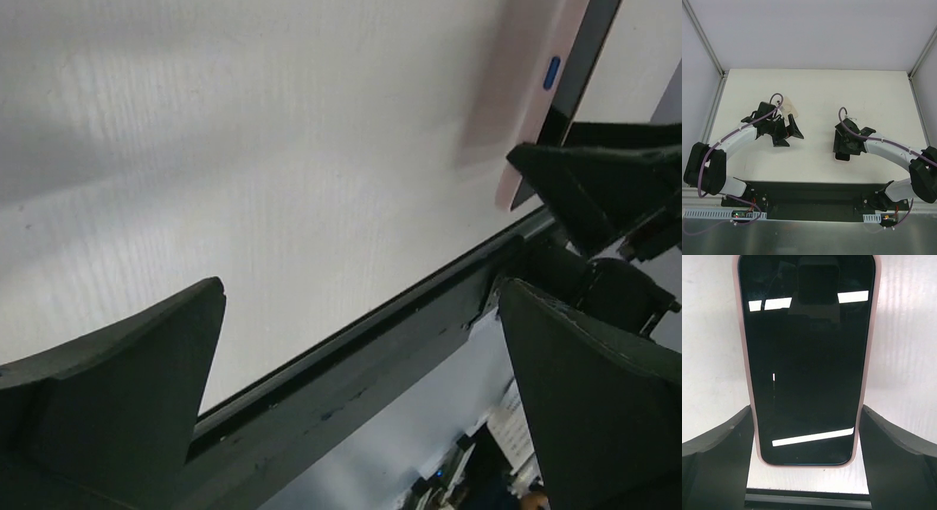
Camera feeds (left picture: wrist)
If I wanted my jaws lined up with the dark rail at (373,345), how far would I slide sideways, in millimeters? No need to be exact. right by 8
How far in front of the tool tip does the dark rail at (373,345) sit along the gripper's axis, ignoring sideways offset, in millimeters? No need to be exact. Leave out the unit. 90
